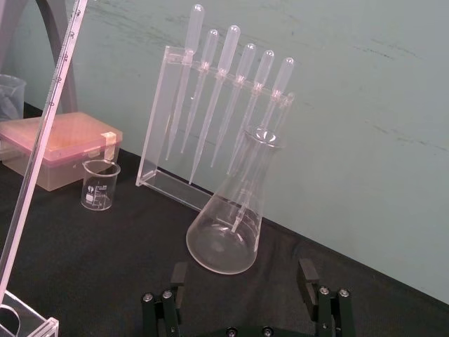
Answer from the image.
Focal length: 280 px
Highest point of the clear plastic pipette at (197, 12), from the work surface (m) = 0.235
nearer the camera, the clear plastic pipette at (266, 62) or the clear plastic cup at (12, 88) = clear plastic pipette
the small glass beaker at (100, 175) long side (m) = 0.060
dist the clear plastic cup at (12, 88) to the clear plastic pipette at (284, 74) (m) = 0.371
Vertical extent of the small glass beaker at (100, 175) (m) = 0.050
